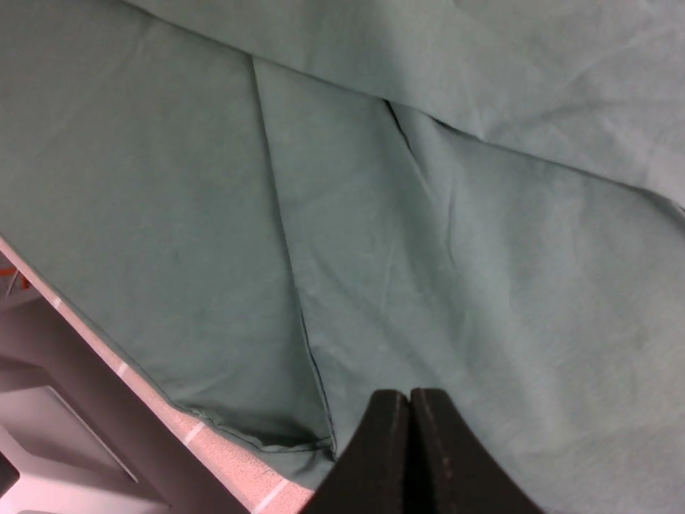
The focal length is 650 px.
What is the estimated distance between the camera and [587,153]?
0.305 m

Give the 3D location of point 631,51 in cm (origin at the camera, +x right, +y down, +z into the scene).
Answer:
(13.9, -9.9, 30.7)

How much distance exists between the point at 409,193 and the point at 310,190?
4.9 centimetres

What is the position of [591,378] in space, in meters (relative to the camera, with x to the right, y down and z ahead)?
(0.117, 0.057, 0.296)

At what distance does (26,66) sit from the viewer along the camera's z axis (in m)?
0.347

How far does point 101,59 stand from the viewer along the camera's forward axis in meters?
0.340

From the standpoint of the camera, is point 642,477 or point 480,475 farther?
point 642,477

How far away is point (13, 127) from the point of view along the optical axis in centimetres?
34.3

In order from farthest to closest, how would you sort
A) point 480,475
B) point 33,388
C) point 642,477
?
point 33,388, point 642,477, point 480,475

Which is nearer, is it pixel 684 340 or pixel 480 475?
pixel 480 475

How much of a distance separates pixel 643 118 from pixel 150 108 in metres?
0.242

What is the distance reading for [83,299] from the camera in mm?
329

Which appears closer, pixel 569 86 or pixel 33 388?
pixel 569 86

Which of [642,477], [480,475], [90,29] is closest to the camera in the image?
[480,475]

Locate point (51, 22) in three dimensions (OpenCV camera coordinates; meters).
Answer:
(-0.149, -0.121, 0.349)

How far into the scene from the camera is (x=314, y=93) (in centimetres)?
32.3

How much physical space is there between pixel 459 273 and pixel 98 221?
180 mm

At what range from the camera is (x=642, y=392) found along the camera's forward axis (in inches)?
11.53

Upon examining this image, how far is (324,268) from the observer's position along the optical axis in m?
0.314

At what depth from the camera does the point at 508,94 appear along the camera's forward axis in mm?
312

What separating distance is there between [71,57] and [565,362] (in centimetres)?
28.9

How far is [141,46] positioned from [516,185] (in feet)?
0.658

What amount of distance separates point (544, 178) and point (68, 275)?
237 millimetres
